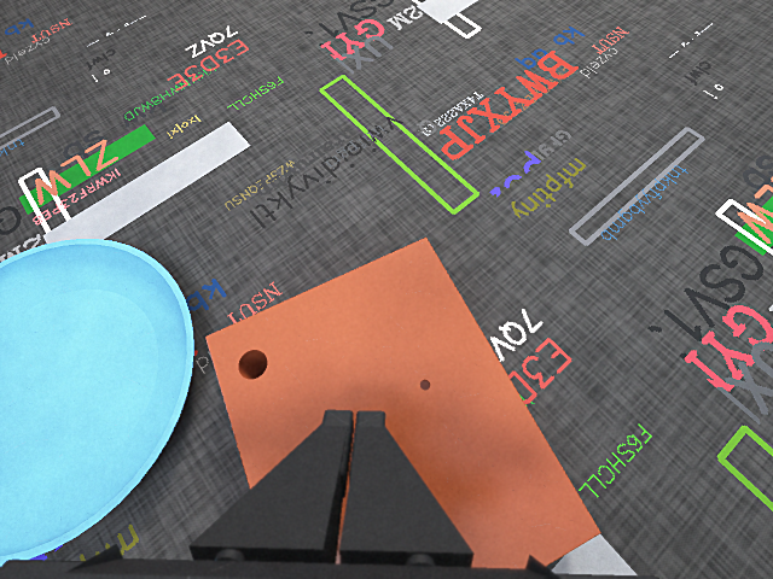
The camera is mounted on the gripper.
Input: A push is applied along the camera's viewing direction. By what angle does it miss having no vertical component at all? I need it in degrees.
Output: Around 70°
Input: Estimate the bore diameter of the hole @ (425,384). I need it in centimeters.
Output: Around 0.4 cm
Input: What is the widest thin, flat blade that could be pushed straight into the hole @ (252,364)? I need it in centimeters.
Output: Around 1.3 cm
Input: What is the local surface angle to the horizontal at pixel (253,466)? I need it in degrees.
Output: Around 0°
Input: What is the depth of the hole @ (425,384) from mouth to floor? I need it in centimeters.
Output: Around 0.3 cm
